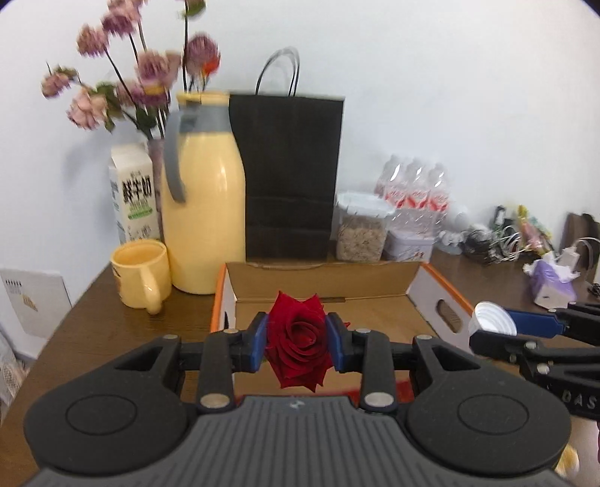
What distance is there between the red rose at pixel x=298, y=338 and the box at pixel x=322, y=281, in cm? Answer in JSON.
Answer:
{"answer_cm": 29.3}
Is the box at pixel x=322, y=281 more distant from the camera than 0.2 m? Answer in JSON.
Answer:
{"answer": true}
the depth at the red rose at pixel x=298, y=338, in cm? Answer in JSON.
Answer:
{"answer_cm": 14.6}
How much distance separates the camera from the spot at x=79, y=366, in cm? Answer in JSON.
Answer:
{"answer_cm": 25.8}
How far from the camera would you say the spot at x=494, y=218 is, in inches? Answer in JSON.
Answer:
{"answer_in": 28.4}
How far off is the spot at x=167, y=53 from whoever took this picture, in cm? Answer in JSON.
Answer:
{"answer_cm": 33.0}
